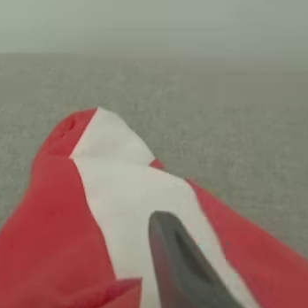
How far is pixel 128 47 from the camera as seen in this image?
43.2 cm

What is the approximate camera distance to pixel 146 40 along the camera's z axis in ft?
1.398

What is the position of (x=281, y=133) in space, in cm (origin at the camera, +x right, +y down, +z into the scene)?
(6.5, -1.0, 25.0)

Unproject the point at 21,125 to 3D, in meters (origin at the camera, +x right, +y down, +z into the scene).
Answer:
(-0.078, -0.018, 0.249)

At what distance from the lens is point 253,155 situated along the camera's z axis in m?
0.236

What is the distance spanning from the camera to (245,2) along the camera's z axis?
1.299 feet

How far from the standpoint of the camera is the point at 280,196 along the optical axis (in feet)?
0.709

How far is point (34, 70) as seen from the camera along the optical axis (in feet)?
0.967

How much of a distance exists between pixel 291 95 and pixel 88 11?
0.214 metres

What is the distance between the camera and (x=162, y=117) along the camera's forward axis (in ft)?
0.840

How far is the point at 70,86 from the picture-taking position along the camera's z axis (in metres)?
0.280

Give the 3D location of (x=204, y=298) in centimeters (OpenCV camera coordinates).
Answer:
(1.0, 2.8, 8.5)

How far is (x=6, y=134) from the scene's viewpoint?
0.243 meters
